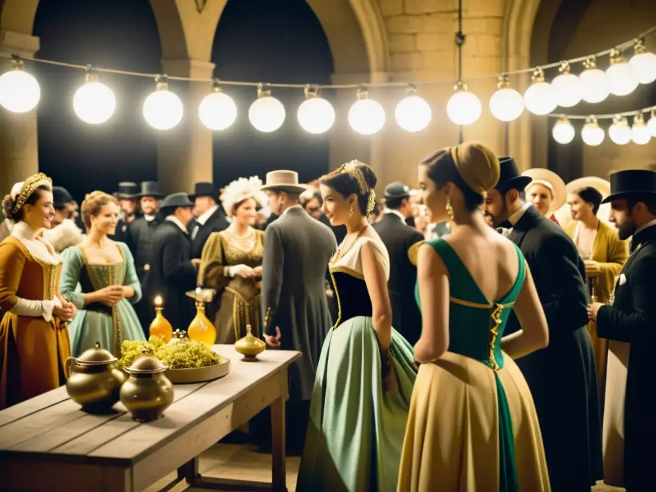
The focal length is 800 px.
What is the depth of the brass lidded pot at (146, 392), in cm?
282.8
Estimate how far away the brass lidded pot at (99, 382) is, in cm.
293.0
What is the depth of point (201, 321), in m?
4.023
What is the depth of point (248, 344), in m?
4.008
